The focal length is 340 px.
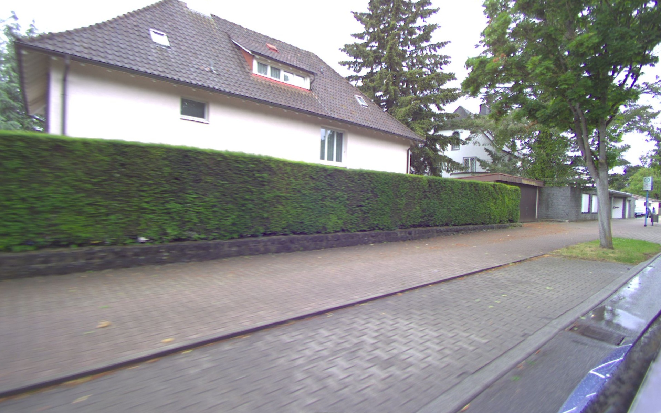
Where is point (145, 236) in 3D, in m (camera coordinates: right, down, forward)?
(-3.32, 0.59, 6.27)

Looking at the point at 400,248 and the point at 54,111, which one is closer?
the point at 400,248

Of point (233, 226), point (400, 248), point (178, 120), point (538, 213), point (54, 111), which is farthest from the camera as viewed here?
point (538, 213)

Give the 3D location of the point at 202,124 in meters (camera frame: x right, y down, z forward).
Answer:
(-4.54, -2.75, 12.52)

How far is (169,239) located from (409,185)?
24.9 ft

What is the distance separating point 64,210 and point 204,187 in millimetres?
2301

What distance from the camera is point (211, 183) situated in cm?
702

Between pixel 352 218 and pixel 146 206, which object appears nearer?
pixel 146 206

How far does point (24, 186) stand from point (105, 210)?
1096mm

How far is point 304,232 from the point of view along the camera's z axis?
28.7ft

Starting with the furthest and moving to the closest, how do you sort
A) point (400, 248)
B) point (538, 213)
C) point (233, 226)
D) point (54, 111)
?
point (538, 213)
point (54, 111)
point (400, 248)
point (233, 226)

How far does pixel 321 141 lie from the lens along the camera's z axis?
660 inches

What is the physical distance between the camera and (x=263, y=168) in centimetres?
786

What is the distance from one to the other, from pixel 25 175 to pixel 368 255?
6.39 m

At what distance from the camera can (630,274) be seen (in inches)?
280

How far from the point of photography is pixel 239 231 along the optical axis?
7.41 meters

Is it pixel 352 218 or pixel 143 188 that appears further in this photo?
pixel 352 218

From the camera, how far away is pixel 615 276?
6.90 m

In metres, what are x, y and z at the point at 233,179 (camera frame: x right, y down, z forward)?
(-1.98, -0.48, 7.33)

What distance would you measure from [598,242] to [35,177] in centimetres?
1518

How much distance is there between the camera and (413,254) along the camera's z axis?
8.20 metres

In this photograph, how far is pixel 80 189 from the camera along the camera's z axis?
18.5 ft

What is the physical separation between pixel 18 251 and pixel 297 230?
516cm
